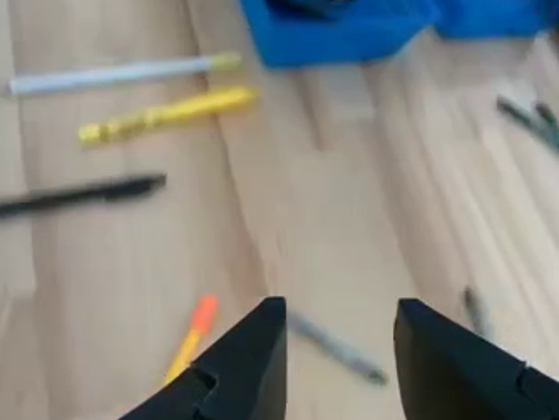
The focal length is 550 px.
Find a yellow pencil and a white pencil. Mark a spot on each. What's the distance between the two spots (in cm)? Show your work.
Yellow pencil: at (166, 112), depth ≈ 39.9 cm
White pencil: at (126, 76), depth ≈ 40.9 cm
Difference across the image ≈ 4.4 cm
Depth difference = 40.9 − 39.9 = 1.0 cm
Total distance = √(difference across the image² + depth difference²) = √(4.4² + 1.0²) = 4.5 cm
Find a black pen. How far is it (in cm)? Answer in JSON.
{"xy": [51, 201], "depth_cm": 35.2}
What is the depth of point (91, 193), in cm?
36.1
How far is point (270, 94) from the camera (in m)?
0.440
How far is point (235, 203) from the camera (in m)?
0.390
